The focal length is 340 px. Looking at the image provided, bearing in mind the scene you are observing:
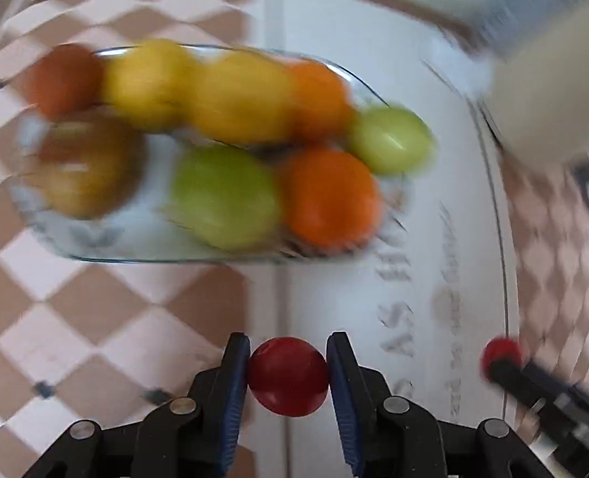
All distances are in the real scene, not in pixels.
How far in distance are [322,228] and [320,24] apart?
0.23 metres

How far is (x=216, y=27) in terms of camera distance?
251mm

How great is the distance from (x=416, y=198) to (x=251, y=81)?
17.4 centimetres

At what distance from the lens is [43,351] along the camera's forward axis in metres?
0.17

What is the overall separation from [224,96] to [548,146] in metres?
0.34

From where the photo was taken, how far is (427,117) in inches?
11.63

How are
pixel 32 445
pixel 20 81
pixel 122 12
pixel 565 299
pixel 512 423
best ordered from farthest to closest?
1. pixel 565 299
2. pixel 512 423
3. pixel 122 12
4. pixel 20 81
5. pixel 32 445

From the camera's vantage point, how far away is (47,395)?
16.0 centimetres

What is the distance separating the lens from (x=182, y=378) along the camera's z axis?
7.51 inches

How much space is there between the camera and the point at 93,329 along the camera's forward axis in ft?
0.59

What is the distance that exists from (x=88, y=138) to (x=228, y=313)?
0.440ft

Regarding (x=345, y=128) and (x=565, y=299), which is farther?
(x=565, y=299)

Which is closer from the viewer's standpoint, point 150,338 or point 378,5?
point 150,338

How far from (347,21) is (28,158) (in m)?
0.32

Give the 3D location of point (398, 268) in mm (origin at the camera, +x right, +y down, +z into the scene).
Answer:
(80, 22, 250)

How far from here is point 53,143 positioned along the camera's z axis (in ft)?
0.45

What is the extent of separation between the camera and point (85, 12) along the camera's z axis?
21.9 cm

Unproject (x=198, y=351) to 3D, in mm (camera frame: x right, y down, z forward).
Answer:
(-60, 71, 198)

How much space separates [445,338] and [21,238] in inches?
13.08

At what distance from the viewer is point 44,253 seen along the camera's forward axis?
179 mm

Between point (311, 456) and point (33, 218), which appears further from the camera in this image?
point (311, 456)

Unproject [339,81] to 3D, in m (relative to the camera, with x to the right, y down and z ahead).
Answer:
(0.030, -0.104, 0.204)

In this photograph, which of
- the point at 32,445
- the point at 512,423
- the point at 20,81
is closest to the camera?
the point at 32,445
